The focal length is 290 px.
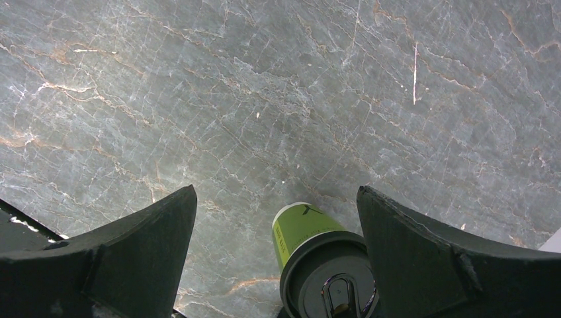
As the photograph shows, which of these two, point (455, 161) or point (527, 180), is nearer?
point (455, 161)

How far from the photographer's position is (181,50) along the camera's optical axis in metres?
0.267

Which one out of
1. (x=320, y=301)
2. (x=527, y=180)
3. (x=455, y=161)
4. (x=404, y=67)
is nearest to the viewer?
(x=320, y=301)

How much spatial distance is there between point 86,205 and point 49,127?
0.080m

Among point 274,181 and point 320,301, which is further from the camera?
point 274,181

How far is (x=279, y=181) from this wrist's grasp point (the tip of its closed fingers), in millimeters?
172

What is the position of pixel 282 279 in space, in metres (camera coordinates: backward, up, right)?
(-0.228, -0.096, 0.003)

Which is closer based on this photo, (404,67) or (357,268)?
(357,268)

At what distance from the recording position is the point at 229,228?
32.1 centimetres

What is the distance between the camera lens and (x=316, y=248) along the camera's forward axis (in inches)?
8.81

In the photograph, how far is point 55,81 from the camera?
0.819ft

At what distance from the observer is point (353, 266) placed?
0.730 feet

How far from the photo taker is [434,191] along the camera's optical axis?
0.375 meters

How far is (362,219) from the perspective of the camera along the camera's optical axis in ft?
0.466

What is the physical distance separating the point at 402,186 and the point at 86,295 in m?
0.358

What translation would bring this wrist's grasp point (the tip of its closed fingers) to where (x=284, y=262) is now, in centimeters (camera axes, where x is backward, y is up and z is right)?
(-9.4, -7.1, 0.6)

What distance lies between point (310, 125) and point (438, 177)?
193 millimetres

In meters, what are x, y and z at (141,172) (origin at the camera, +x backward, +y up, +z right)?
(-0.285, -0.013, -0.137)

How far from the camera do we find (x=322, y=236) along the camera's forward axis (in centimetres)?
22.8

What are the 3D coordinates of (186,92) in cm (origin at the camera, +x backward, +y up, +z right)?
(-27.7, 6.5, -8.9)

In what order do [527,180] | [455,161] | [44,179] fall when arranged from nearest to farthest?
1. [44,179]
2. [455,161]
3. [527,180]

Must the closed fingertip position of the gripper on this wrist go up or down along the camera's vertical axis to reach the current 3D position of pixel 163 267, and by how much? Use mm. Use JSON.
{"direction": "down", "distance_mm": 24}

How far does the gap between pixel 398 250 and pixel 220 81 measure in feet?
0.770

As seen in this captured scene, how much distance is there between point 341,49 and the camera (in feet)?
0.990

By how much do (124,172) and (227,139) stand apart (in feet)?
0.348

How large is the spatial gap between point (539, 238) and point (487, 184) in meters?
0.157

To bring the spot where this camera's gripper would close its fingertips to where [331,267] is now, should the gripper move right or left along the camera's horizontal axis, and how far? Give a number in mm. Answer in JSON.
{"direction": "right", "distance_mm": 42}
